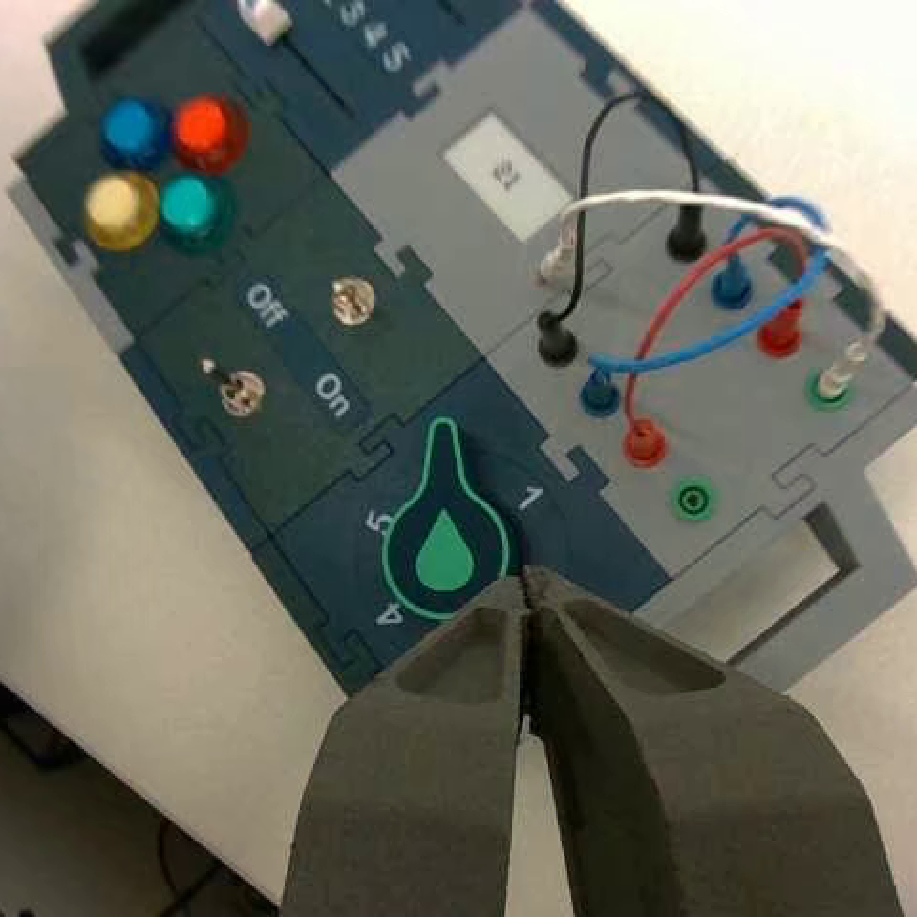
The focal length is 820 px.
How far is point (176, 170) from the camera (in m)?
0.33
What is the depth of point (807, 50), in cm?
34.5
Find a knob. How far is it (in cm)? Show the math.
Pixel: (446, 547)
Edge pixels: (382, 548), (481, 499)
Apparent span = sqrt((481 - 382)^2 + (548 - 499)^2) = 110 px
True span ≈ 3.6 cm
Distance = focal length * true span / apparent span = 820 * 3.6 / 110 = 26.8 cm
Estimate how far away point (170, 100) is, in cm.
33.7
